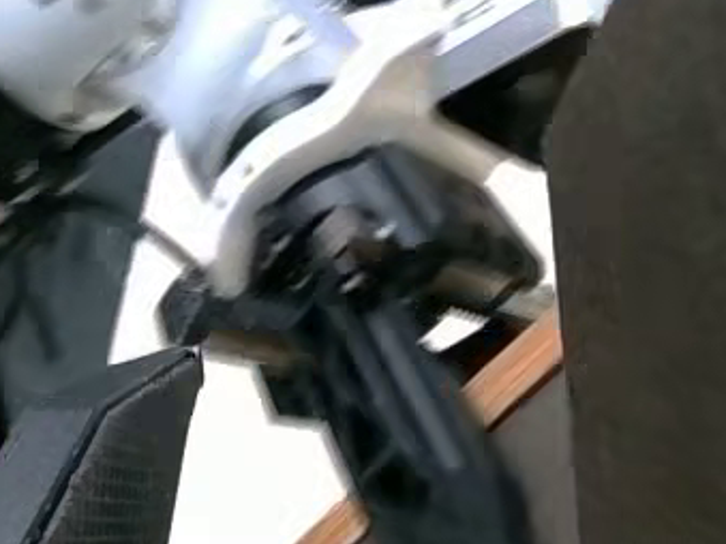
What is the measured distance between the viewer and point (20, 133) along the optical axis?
0.239m

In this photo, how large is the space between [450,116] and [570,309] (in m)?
0.099

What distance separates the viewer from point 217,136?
20.4cm

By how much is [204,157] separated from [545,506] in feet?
0.405

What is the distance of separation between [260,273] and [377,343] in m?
0.043

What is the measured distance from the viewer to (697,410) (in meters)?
0.076

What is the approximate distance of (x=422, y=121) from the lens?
0.169 metres

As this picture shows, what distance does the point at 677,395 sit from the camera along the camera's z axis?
7.7 cm

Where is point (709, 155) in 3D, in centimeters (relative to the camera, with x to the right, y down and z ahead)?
(2.9, -1.0, 6.8)

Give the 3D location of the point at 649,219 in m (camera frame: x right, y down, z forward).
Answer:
(0.025, -0.005, 0.074)

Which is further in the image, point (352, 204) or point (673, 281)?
point (352, 204)

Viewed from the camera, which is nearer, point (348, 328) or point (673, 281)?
point (673, 281)

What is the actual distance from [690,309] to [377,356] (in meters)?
0.072

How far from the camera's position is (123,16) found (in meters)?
0.213

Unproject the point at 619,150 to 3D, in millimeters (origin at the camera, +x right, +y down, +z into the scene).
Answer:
(23, -11, 74)

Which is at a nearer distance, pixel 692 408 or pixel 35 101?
pixel 692 408

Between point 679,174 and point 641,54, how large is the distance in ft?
0.035

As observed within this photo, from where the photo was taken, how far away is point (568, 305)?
0.083 m

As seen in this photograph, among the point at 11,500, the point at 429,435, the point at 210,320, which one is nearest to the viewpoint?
the point at 11,500

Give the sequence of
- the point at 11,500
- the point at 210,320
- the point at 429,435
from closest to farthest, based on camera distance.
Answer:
the point at 11,500, the point at 429,435, the point at 210,320

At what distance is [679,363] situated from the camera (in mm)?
76

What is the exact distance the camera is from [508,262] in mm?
171

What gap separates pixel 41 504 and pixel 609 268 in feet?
0.173
